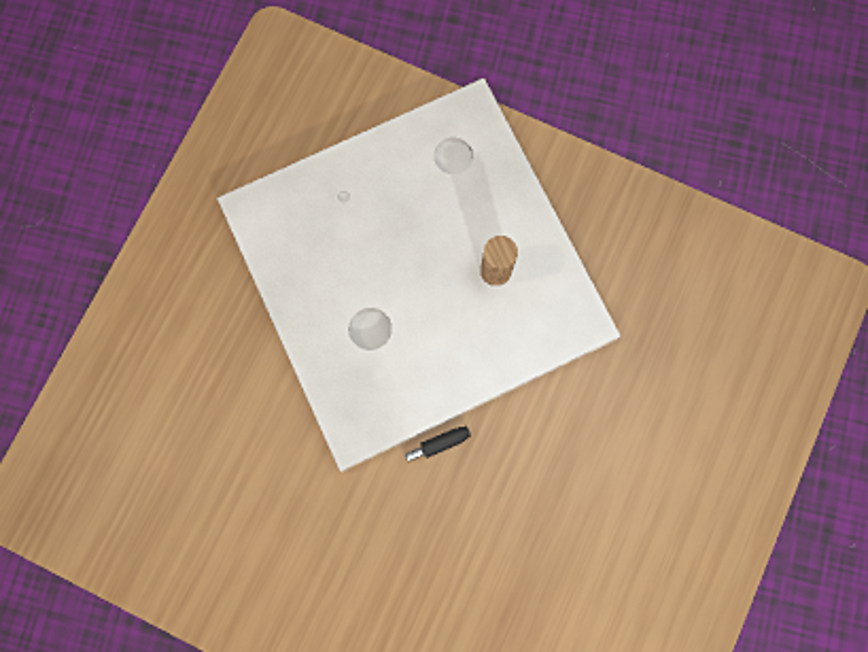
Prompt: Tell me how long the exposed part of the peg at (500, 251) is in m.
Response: Roughly 0.041 metres.

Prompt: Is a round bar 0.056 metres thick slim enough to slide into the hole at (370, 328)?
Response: No.

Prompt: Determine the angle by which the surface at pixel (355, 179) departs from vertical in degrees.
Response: Roughly 89°.

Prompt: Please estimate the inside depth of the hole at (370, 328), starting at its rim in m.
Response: Roughly 0.011 metres.

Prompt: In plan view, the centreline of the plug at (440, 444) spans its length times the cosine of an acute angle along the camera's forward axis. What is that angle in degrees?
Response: Roughly 68°.

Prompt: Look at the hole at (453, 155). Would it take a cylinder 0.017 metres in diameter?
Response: Yes.

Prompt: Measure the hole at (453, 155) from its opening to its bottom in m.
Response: Roughly 0.006 metres.

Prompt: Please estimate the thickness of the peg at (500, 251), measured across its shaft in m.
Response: Roughly 0.019 metres.

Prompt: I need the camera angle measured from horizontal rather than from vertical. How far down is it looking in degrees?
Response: Roughly 79°.

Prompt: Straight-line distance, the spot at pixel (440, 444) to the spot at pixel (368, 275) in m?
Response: Roughly 0.110 metres.

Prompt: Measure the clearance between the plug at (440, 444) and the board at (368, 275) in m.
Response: Roughly 0.005 metres.

